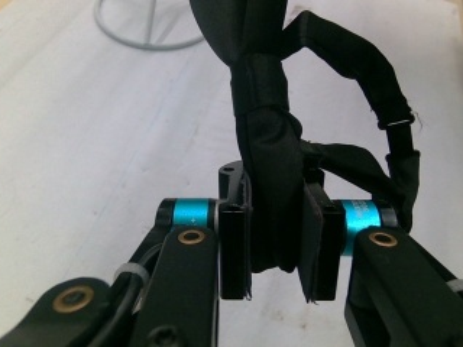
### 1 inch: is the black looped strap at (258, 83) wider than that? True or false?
False

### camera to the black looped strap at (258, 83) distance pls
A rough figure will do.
Roughly 8 centimetres.

